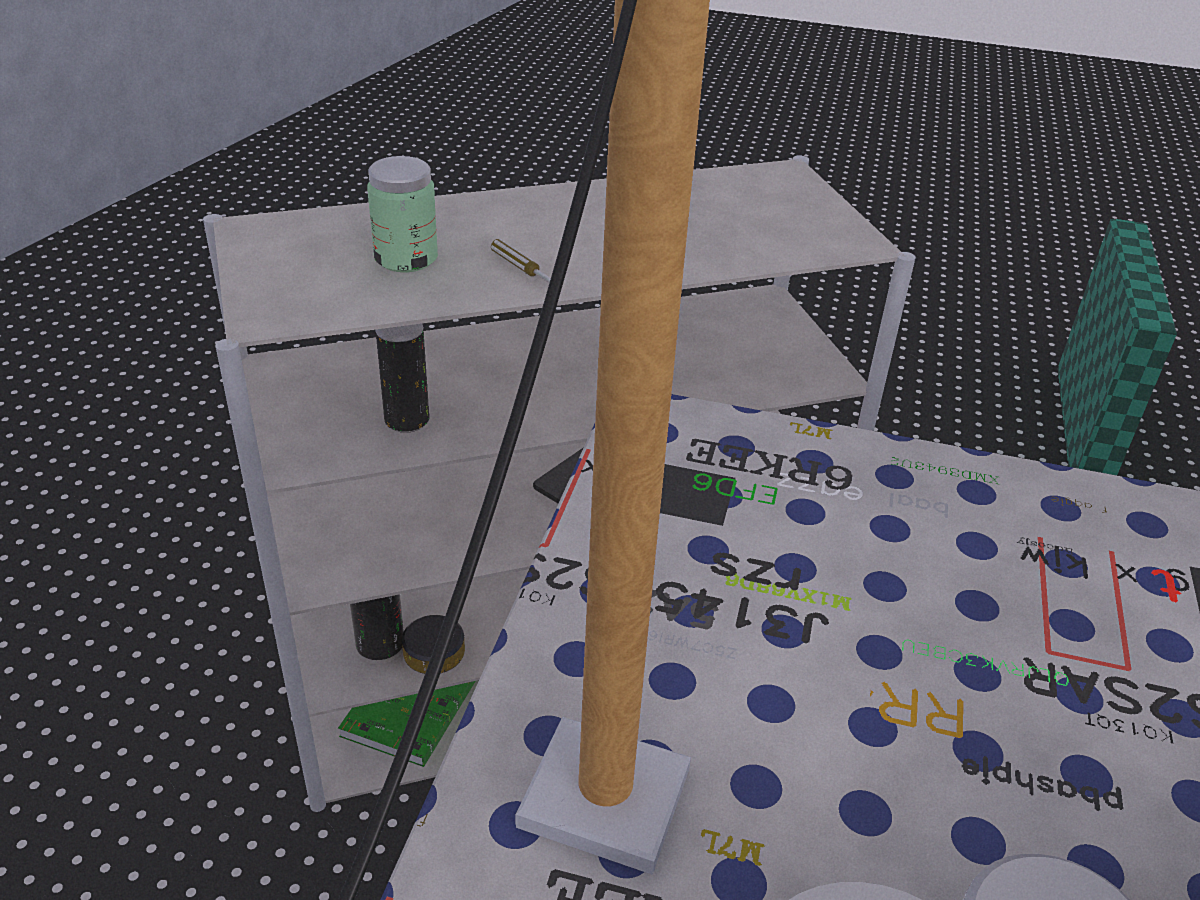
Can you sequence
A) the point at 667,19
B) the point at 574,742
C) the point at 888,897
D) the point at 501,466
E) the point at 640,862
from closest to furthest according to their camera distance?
the point at 501,466 < the point at 667,19 < the point at 888,897 < the point at 640,862 < the point at 574,742

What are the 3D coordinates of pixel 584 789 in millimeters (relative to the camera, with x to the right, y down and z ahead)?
(-8, 165, 544)

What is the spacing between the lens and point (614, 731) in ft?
1.667

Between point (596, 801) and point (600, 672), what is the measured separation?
0.094 meters

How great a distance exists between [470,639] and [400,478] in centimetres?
24.8

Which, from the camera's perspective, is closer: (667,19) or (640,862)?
(667,19)

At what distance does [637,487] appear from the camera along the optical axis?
41.8 centimetres

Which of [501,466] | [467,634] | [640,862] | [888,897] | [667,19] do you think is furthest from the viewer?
[467,634]

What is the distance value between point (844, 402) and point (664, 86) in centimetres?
214.5

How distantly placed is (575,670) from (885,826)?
0.183m

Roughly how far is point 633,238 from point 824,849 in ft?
1.116

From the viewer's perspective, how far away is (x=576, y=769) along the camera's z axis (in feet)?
1.837

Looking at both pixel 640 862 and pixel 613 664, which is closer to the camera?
pixel 613 664

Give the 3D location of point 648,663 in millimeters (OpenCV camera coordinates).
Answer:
(28, 121, 636)

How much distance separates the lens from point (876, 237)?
4.392ft

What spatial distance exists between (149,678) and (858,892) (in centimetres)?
151.8

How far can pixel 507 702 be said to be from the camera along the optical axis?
610mm

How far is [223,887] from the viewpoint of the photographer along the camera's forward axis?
1.480 meters

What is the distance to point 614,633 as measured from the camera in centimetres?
46.8

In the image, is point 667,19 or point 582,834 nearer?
point 667,19

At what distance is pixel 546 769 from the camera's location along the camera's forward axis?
0.559 m

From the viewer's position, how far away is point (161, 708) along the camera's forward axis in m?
1.703

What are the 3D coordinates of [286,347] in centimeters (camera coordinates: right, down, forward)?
(-69.7, -22.8, 248.8)
